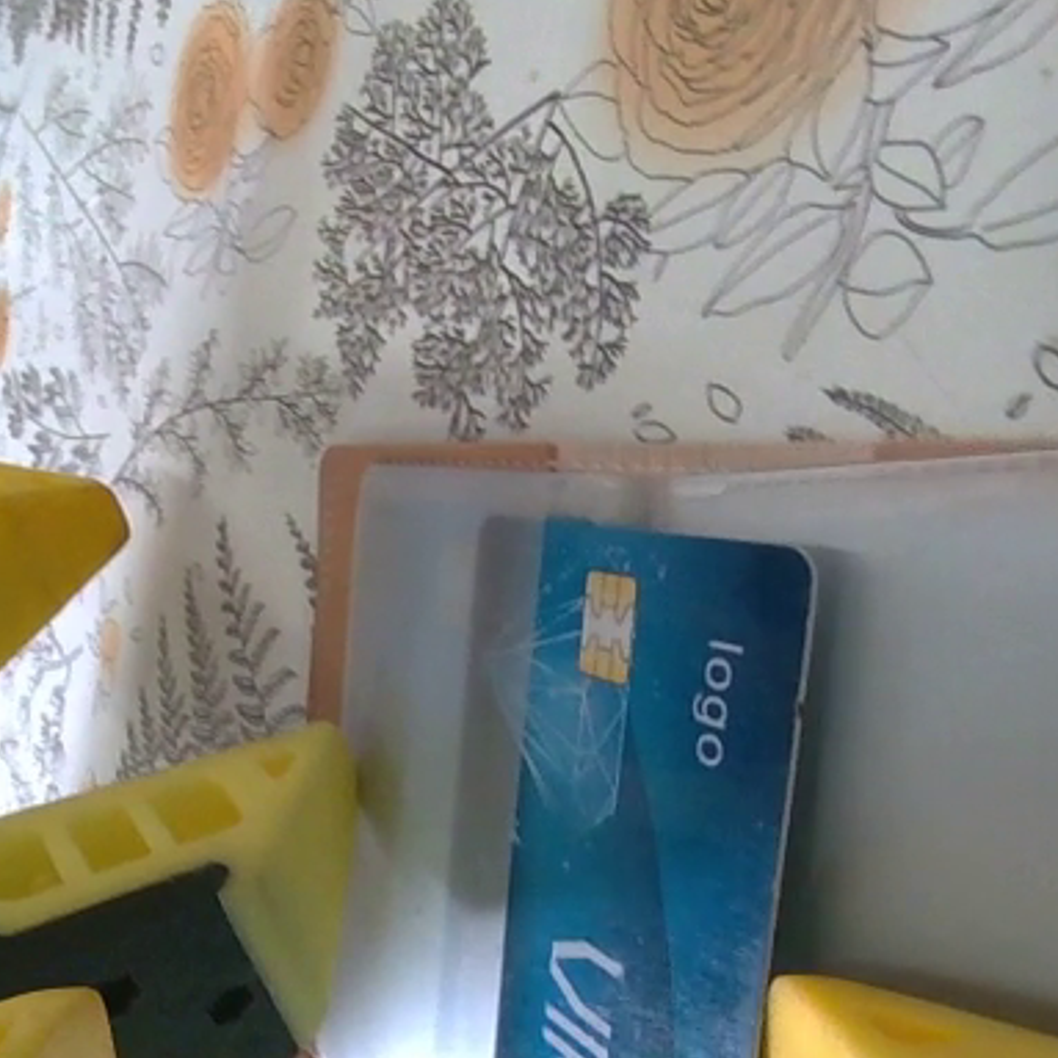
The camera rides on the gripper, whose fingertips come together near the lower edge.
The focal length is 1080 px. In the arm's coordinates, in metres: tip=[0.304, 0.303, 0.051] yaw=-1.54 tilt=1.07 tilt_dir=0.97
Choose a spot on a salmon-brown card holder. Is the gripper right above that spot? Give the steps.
Salmon-brown card holder: pixel (366, 490)
Going straight down, the gripper lands at: (668, 990)
Gap right in the image: about -0.068 m
Gap up in the image: about 0.066 m
Image right, in the arm's axes = (cos(yaw), sin(yaw)) = (cos(-1.54), sin(-1.54)) = (0.031, -1.000)
Image up, in the arm's axes = (-sin(yaw), cos(yaw)) = (1.000, 0.031)
Move = gap right * image right + gap up * image up = -0.068 * (0.031, -1.000) + 0.066 * (1.000, 0.031) = (0.064, 0.070) m
New position = tip + move = (0.304, 0.303) + (0.064, 0.070) = (0.368, 0.373) m
Distance to move = sqrt(0.064^2 + 0.070^2) = 0.095 m
Lined up (within 0.02 m)? 0.095 >= 0.02, so no
